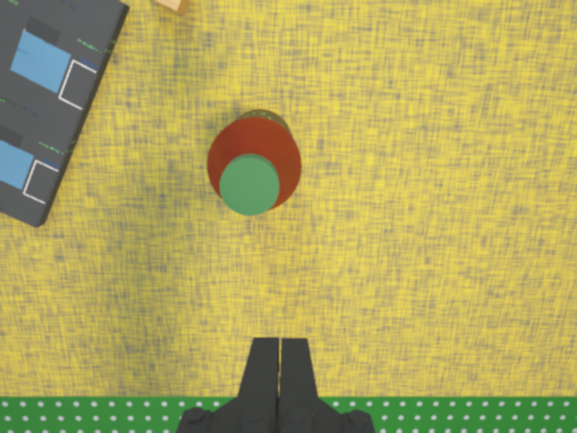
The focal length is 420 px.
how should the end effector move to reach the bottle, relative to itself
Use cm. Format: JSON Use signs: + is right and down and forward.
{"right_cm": -1.5, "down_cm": -4.9, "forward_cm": 8.1}

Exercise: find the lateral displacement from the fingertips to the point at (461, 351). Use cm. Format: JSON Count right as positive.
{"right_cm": 19.5}

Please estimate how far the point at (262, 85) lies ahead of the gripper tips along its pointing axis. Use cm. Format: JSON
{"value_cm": 27.3}

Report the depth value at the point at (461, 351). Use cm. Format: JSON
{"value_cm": 46.9}

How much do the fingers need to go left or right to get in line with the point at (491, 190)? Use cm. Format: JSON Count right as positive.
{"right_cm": 20.3}

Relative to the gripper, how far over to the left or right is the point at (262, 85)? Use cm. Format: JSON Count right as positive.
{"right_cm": -2.3}

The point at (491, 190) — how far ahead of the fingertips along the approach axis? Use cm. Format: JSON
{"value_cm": 28.3}

